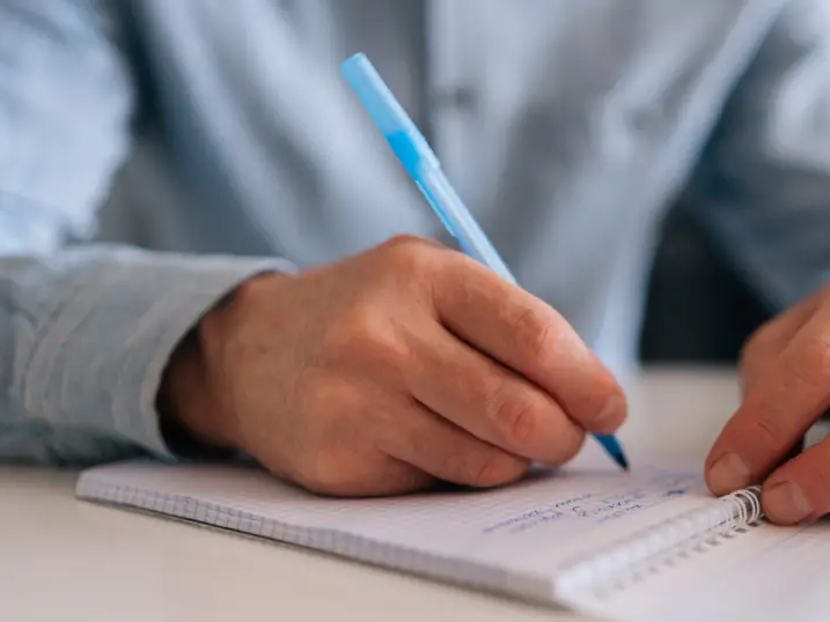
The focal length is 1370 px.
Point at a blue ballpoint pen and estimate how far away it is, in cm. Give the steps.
Position in the image: (431, 178)
Edge pixels: (349, 60), (626, 469)
Apparent span = sqrt((626 - 349)^2 + (469 - 60)^2) = 494 px
Physical span ≈ 13.5 cm
Distance from the camera = focal length * physical span / apparent span = 1370 * 13.5 / 494 = 37.4 cm
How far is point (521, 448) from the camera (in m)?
0.344
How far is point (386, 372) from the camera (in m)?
0.341
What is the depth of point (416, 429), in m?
0.341
